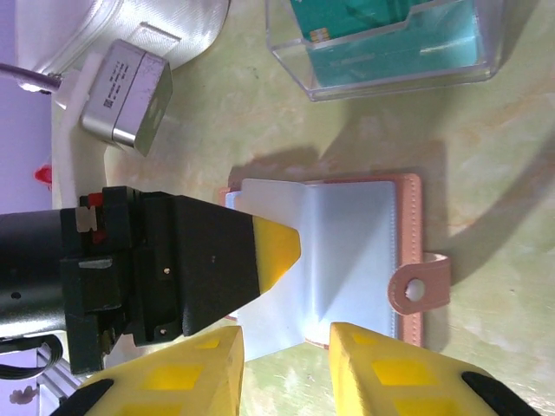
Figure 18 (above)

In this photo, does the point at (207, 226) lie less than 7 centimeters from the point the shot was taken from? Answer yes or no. no
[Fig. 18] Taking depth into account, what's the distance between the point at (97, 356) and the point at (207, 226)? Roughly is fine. about 6 centimeters
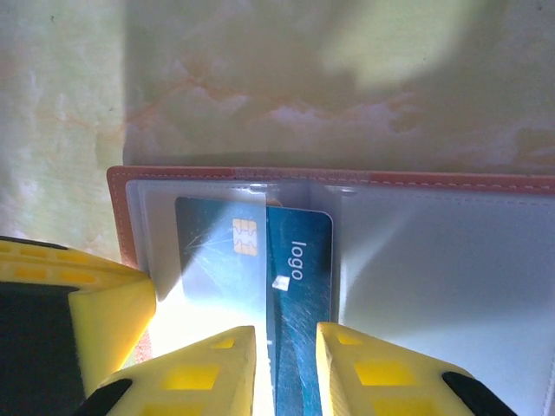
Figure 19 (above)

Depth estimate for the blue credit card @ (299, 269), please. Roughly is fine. about 10 centimeters
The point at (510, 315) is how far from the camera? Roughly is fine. about 8 centimeters
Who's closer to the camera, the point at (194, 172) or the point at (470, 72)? the point at (470, 72)
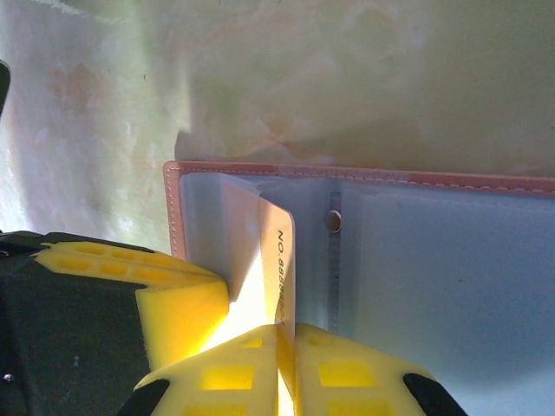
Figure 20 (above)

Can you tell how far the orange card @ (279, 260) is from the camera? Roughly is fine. about 10 centimeters
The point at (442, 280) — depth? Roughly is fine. about 8 centimeters
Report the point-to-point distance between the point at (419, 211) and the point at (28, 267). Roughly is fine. about 11 centimeters
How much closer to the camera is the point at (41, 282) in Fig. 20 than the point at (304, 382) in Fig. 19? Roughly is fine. 2 centimeters
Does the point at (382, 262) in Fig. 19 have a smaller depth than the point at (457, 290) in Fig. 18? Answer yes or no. yes
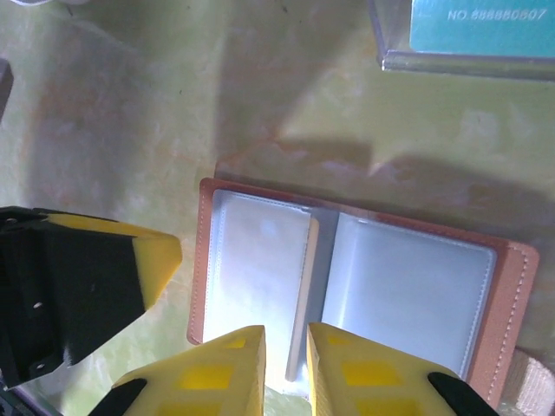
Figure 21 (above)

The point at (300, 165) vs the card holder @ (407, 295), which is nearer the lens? the card holder @ (407, 295)
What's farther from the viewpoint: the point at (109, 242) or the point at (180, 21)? the point at (180, 21)
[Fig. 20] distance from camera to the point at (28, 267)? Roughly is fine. about 10 centimeters
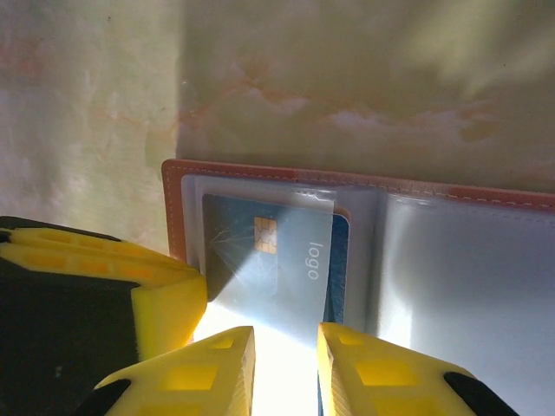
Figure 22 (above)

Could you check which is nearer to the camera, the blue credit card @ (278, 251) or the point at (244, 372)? the point at (244, 372)
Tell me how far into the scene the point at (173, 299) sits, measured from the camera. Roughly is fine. about 10 centimeters
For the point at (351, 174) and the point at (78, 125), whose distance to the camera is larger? the point at (78, 125)
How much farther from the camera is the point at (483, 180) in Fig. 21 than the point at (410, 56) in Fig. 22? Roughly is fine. 4 centimeters
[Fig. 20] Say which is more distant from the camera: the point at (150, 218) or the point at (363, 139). the point at (150, 218)
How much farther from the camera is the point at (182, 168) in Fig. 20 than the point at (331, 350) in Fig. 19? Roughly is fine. 7 centimeters
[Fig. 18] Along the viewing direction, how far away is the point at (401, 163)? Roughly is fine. about 18 centimeters
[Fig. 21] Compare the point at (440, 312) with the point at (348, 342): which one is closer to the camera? the point at (348, 342)
